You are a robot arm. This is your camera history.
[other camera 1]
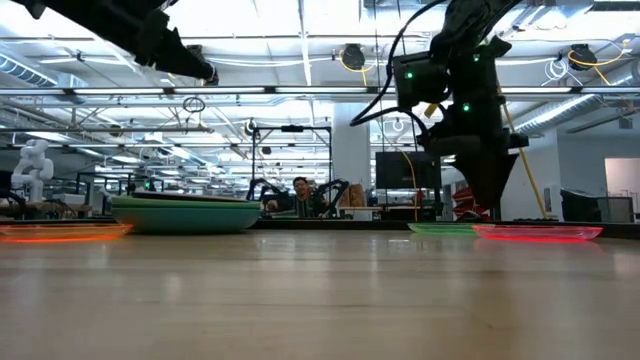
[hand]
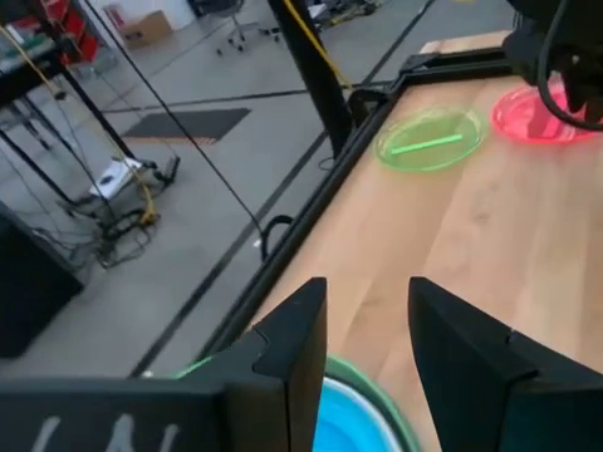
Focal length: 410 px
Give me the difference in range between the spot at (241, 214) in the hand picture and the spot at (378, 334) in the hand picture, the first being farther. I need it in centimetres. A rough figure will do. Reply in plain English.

I'd say 195 centimeters.

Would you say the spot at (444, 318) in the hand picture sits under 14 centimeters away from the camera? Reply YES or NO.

YES

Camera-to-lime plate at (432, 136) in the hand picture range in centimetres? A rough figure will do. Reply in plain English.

Roughly 58 centimeters from the viewpoint.

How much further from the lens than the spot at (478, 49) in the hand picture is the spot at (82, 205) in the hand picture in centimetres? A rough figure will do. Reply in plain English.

My estimate is 216 centimeters.

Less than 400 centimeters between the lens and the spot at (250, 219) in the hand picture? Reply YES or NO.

YES

